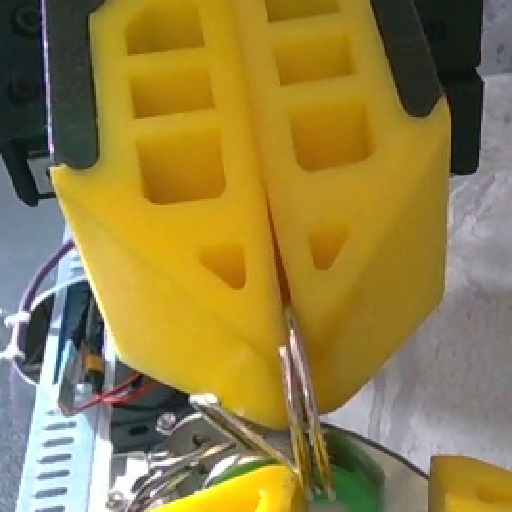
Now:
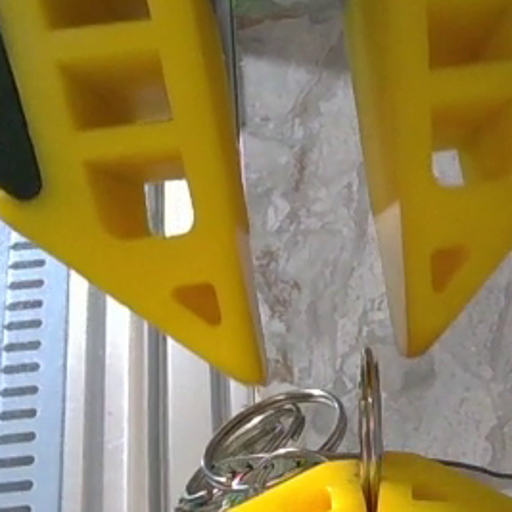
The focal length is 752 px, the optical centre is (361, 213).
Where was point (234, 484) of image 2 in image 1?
out of view
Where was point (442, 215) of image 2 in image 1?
moved
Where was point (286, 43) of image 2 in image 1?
hidden
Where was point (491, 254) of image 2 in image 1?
moved
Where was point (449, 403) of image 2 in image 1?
out of view
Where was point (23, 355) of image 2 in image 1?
out of view
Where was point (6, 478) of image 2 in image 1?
out of view
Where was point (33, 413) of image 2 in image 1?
out of view
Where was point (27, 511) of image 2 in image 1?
out of view
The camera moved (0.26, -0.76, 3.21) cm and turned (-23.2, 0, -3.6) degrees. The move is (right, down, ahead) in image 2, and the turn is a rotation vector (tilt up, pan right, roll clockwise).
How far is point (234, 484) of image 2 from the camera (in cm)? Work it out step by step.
Match in image 1: out of view, so can't triangulate
Estimated depth ~ 32.2 cm
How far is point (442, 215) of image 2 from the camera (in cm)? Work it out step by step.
Match in image 1: it moved, so can't triangulate
Estimated depth ~ 8.9 cm
